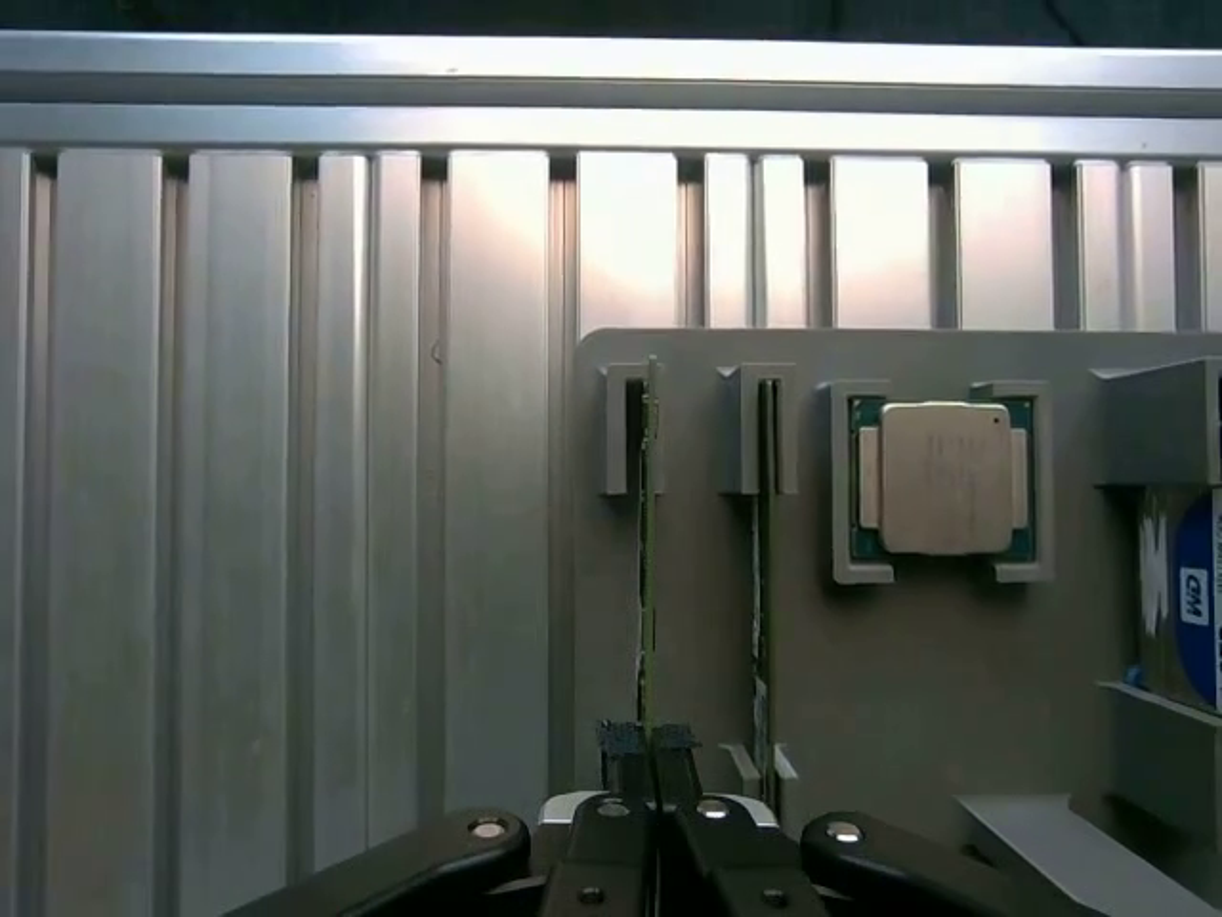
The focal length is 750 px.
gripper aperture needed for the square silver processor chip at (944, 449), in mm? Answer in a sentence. From the image, the width of the square silver processor chip at (944, 449) is estimated at 38 millimetres.
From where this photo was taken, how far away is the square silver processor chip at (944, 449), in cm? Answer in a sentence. Relative to the camera, the square silver processor chip at (944, 449) sits at a depth of 21.2 centimetres.
